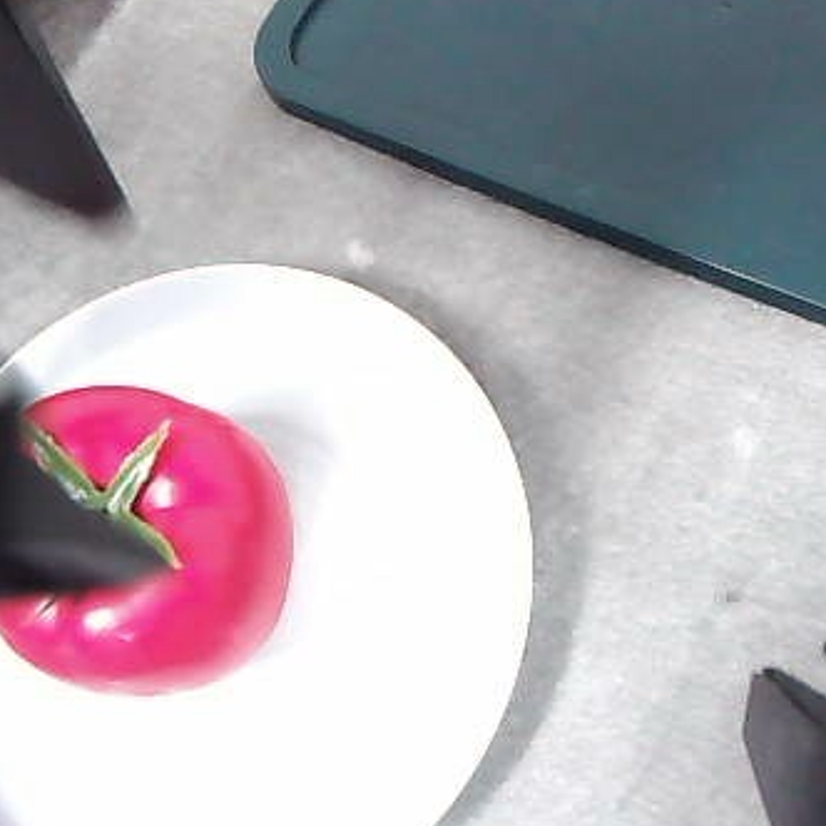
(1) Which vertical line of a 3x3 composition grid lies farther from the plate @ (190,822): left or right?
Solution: right
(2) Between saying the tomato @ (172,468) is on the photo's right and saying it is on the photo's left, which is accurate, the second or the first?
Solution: the second
